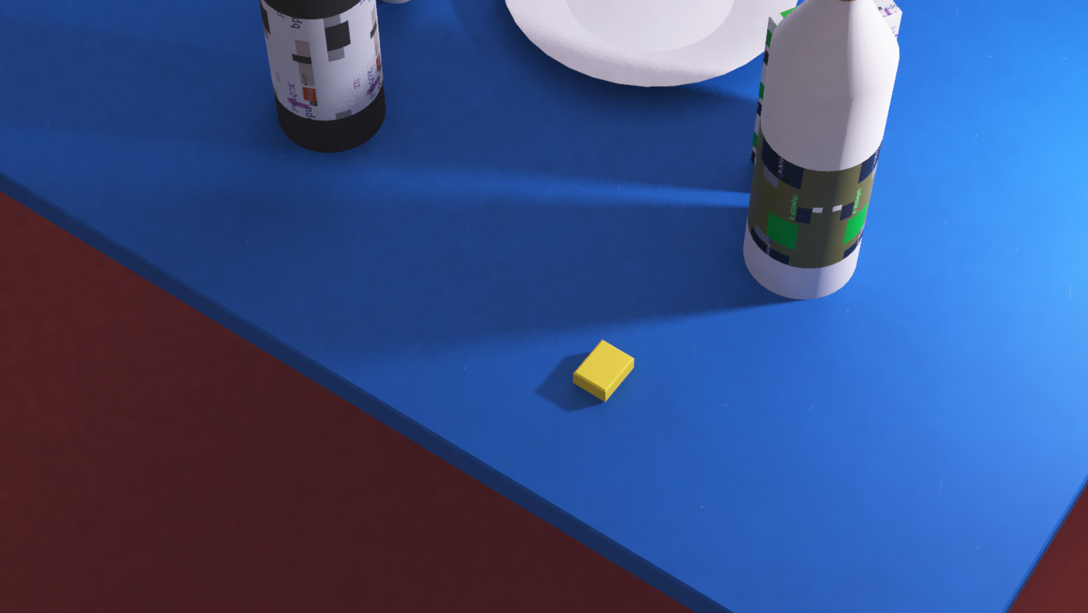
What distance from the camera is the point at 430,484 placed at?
2.498 meters

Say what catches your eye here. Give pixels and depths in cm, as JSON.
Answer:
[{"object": "block", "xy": [603, 370], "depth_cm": 151.0}]

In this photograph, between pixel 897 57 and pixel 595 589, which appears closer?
pixel 897 57

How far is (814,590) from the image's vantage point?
1.423 metres

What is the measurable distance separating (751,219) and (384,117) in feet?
1.067

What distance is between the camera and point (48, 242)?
2711mm

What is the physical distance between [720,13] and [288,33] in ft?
1.288

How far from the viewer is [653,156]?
164.7cm

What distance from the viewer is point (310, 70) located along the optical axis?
1569mm

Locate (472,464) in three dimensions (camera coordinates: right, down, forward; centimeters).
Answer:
(-5.2, 11.5, 149.2)

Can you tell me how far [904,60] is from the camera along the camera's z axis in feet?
5.598

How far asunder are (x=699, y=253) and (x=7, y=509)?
1.209m

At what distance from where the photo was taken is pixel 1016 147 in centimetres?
165.2

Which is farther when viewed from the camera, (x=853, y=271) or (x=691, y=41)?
(x=691, y=41)

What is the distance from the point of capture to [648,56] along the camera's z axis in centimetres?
170.0

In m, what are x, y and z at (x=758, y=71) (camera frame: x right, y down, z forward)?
(0.177, -0.195, 1.699)

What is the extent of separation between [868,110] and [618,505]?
32.9 centimetres

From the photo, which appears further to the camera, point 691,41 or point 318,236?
point 691,41
